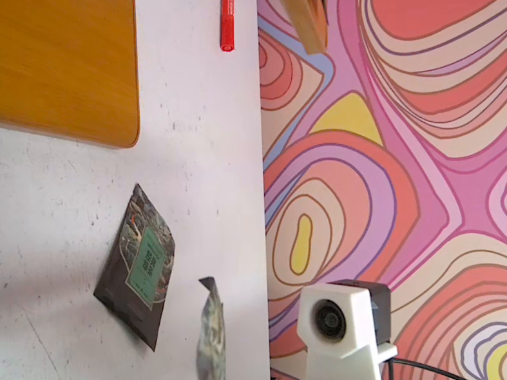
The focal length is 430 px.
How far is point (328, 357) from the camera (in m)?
0.234
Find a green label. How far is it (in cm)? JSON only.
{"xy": [151, 254], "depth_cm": 32.3}
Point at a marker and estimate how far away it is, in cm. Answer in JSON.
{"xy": [228, 24], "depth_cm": 51.7}
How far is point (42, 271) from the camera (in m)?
0.230
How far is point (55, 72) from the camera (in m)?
0.233
